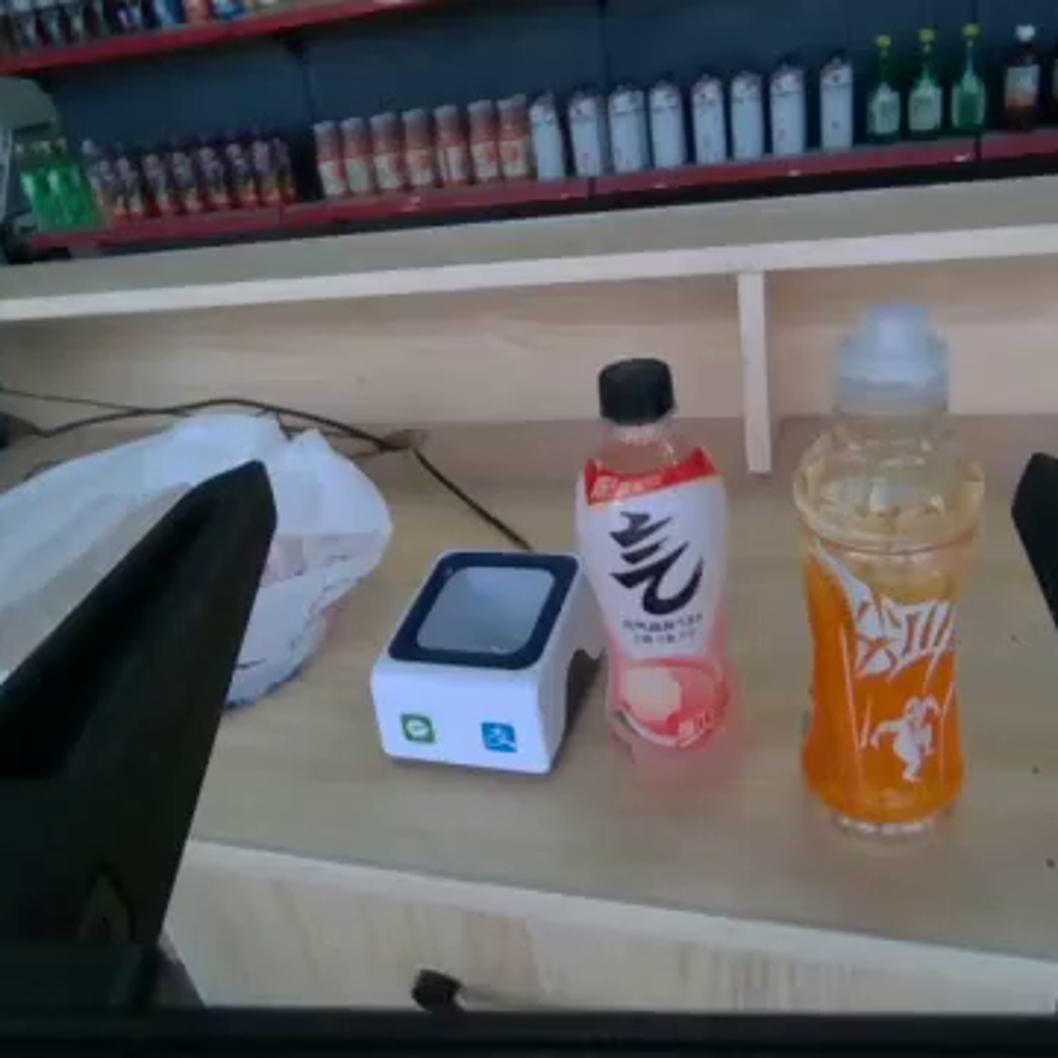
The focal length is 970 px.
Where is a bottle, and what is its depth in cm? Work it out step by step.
Pixel: (889, 480)
Edges: (806, 570), (962, 570)
Size in pixels = 962 − 806 = 156 px
Real size ≈ 5.3 cm
Depth = focal length × real size ÷ size in pixels = 970 × 5.3 ÷ 156 = 33.0 cm
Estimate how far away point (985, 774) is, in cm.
45.4
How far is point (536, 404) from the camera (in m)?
0.878
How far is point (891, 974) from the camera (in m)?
0.385
